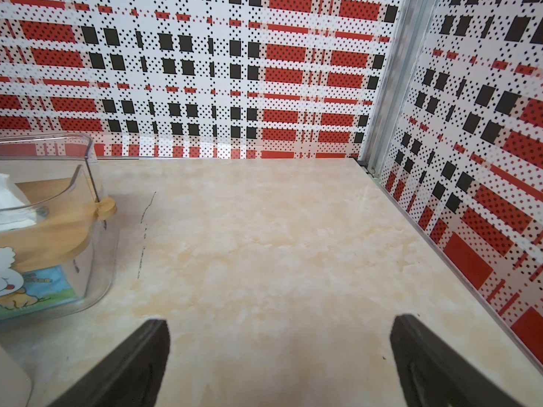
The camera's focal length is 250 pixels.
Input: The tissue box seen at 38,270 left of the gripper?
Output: Yep.
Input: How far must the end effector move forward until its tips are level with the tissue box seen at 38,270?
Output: 0.077 m more.
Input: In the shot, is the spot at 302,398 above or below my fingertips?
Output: In the shot, the spot at 302,398 is below the fingertips.
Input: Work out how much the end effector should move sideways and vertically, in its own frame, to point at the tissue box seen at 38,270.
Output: It's 0.178 m to the left and 0.041 m down.
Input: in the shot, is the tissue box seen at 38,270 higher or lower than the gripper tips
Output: The tissue box seen at 38,270 is higher in the shot.
